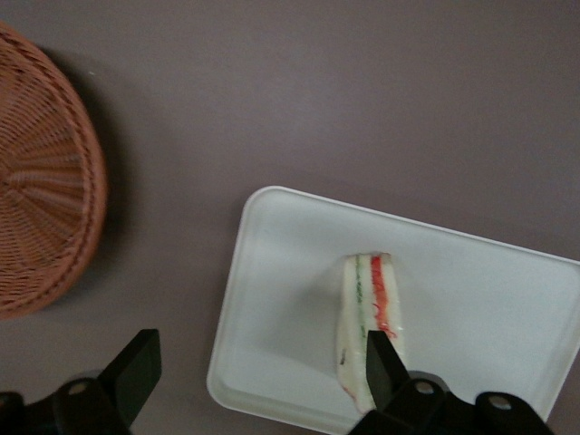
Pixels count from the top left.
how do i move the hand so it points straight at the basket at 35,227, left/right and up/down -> 0.260 m left and 0.012 m up.
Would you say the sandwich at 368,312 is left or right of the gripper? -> Right.
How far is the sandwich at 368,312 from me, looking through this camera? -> ~0.327 m.
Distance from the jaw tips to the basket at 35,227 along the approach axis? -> ~0.215 m.
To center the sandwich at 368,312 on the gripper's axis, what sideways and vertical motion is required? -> 0.084 m right and 0.058 m down.
